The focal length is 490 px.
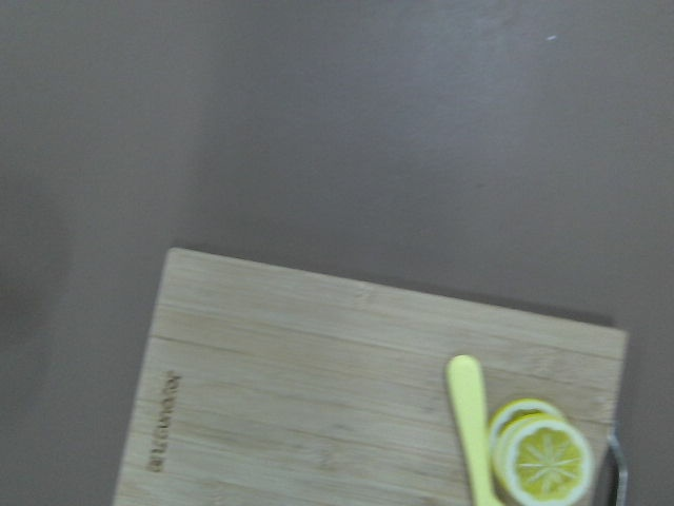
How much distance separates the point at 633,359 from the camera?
13.70 inches

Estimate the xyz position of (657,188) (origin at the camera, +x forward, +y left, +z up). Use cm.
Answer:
(35.6, -23.4, 4.6)

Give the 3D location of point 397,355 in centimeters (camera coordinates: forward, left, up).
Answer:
(34.8, -4.2, -7.5)

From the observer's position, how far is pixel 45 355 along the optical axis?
365mm

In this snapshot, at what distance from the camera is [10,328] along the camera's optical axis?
0.367 m

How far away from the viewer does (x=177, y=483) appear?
1.139 ft

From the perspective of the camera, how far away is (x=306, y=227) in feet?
1.198

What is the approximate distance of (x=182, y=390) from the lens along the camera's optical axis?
13.81 inches

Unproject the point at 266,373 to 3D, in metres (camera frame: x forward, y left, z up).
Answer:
(0.350, 0.051, -0.088)

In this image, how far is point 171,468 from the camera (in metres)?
0.348

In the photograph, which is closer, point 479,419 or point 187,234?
point 479,419

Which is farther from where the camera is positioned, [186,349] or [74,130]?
[74,130]

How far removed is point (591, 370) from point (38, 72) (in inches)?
18.36

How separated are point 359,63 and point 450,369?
0.235m

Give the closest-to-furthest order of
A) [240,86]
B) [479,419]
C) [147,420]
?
[479,419]
[147,420]
[240,86]

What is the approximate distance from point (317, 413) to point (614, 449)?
0.210 m

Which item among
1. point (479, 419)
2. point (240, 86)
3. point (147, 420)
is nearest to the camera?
point (479, 419)

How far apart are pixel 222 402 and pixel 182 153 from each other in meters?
0.188

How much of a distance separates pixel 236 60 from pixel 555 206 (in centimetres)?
26.4

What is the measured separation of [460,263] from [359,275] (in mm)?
75

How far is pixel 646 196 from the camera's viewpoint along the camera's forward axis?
14.00 inches

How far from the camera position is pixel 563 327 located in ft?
1.102

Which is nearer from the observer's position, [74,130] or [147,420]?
[147,420]
